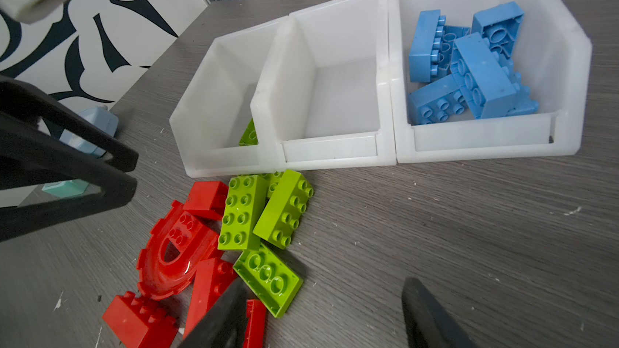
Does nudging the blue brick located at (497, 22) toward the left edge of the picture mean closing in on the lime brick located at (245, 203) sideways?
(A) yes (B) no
(A)

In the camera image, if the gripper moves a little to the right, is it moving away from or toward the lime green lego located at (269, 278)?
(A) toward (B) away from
(B)

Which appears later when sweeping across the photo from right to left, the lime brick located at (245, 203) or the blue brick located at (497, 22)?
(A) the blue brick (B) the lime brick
(B)

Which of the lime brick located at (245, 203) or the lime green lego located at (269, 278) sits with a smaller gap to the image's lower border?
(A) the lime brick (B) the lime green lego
(B)

